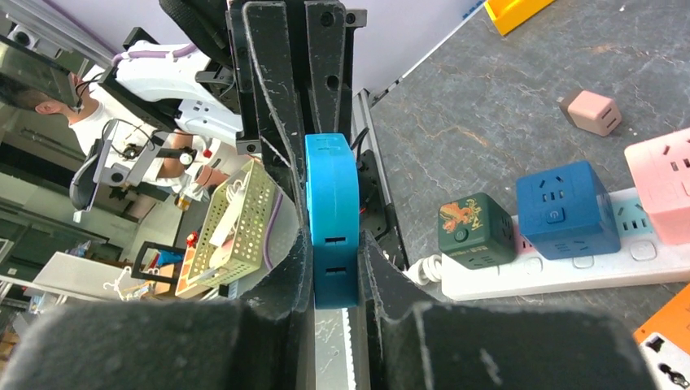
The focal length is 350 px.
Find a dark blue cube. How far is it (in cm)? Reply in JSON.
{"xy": [565, 207], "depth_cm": 27.9}
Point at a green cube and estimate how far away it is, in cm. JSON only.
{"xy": [473, 230], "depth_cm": 33.1}
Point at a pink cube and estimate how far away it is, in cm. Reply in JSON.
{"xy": [663, 183], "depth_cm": 23.8}
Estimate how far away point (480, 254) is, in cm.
34.0
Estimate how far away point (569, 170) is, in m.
0.290
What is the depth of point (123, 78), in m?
0.428
